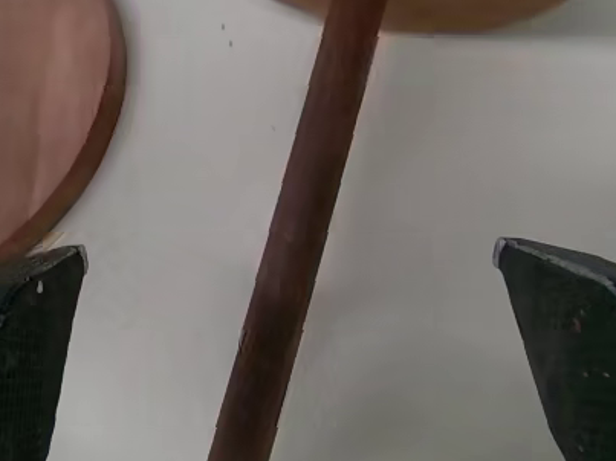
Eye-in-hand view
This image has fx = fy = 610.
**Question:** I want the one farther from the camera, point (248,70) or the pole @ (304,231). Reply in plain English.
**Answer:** Point (248,70), I'd say.

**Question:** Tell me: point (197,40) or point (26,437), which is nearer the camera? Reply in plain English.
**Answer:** Point (26,437), I think.

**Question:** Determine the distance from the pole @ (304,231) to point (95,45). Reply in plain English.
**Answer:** Estimated: 4.7 inches.

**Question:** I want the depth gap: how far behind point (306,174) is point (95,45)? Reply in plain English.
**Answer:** Around 2.9 inches deeper.

